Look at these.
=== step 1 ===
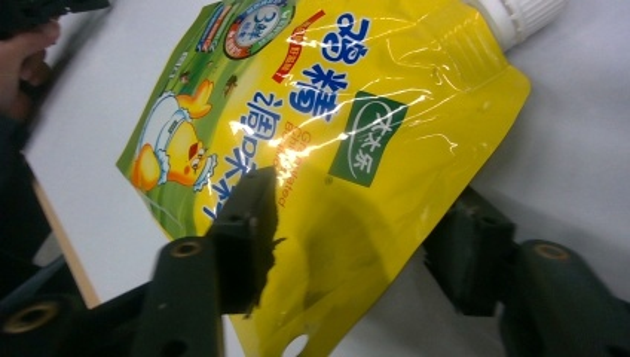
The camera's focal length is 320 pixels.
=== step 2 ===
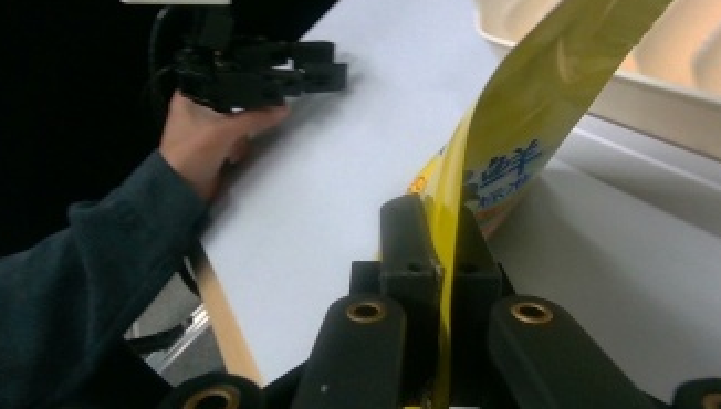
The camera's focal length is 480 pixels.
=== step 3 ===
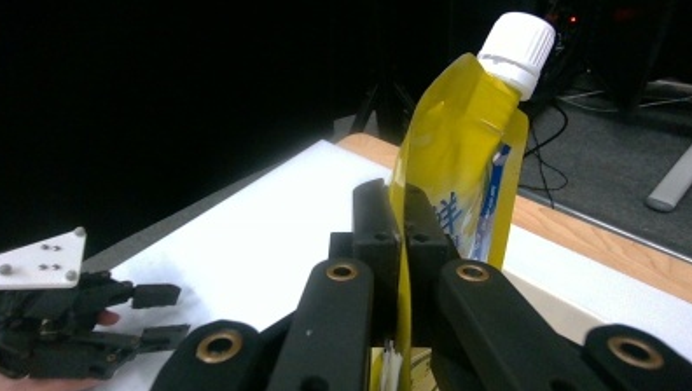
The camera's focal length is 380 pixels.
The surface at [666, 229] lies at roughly forty-six inches from the camera.
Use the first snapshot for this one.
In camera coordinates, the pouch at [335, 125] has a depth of five inches.
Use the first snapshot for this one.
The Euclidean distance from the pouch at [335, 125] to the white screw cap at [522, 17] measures three inches.
